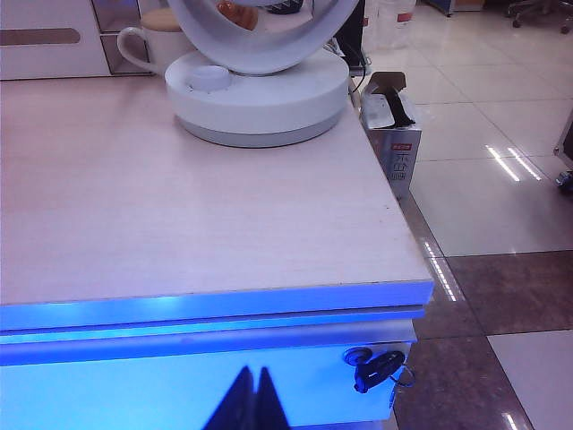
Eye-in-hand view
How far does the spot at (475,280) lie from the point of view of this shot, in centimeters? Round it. That's 126 cm.
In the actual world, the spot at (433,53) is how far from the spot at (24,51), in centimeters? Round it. Around 296 cm, point to point.
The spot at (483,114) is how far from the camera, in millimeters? 2179 mm or so.
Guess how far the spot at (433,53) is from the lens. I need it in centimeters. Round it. Roughly 298 cm.
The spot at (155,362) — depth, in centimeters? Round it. The depth is 30 cm.
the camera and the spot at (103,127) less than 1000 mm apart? yes
